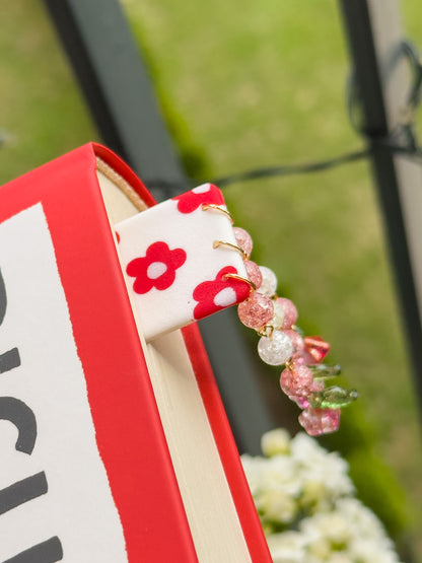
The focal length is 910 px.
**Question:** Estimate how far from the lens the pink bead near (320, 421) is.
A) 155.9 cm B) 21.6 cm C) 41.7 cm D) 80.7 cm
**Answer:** B) 21.6 cm

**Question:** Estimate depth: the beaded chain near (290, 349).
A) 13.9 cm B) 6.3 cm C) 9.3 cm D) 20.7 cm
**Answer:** D) 20.7 cm

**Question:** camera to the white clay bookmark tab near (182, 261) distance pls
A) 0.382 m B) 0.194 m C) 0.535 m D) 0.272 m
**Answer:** B) 0.194 m

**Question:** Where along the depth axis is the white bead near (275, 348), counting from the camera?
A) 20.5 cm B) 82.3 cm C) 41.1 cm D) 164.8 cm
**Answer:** A) 20.5 cm

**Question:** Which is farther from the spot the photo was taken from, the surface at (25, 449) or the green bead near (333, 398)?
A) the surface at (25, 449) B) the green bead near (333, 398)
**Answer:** B) the green bead near (333, 398)

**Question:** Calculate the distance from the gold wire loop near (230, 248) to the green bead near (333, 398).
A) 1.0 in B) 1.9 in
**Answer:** B) 1.9 in

